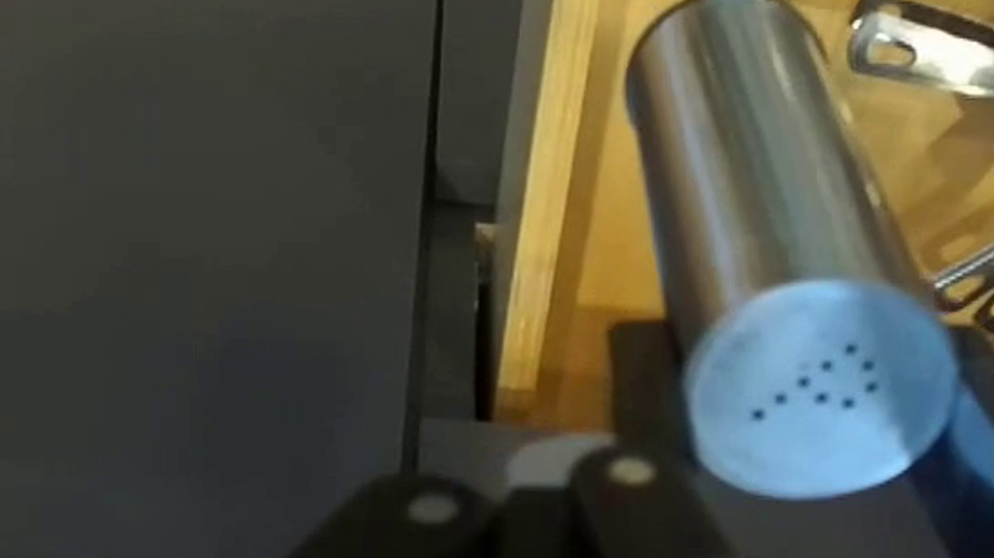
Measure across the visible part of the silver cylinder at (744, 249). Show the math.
Physical size ~ 2.9 cm
Endpoints: (659, 266), (890, 221)
Apparent size = sqrt((890 - 659)**2 + (266 - 221)**2) = 235 px
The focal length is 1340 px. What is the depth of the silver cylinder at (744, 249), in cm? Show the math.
Depth = focal length * physical size / apparent size = 1340 * 2.9 / 235 = 16.5 cm
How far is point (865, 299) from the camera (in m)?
0.151
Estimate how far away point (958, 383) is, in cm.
15.2
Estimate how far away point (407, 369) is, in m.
0.411
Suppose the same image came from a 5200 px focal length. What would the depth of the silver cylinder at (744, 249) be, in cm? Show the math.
Depth = focal length * physical size / apparent size = 5200 * 2.9 / 235 = 64.2 cm
